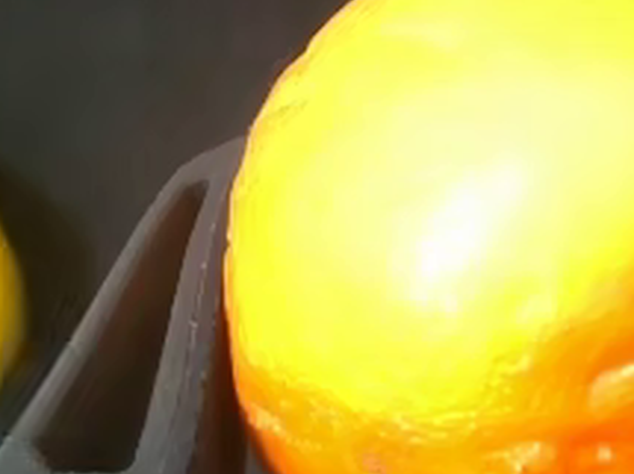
Prompt: Need depth of the spot at column 526, row 92 from the camera.
Response: Judging by eye, the spot at column 526, row 92 is 81 mm from the camera.

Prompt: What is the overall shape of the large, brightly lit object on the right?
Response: It is rounded, like a ball.

Prompt: Find the depth of the spot at column 104, row 1.
Response: The spot at column 104, row 1 is at a depth of 238 mm.

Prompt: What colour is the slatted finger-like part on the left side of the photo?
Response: It is grey.

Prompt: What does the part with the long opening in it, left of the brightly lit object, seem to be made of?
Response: It seems to be made of plastic or rubber.

Prompt: How far is the orange at column 570, row 272 from me, looking through this camera?
Response: In this image, the depth of the orange at column 570, row 272 is roughly 75 mm.

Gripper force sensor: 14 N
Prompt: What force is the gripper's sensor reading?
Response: 14 N

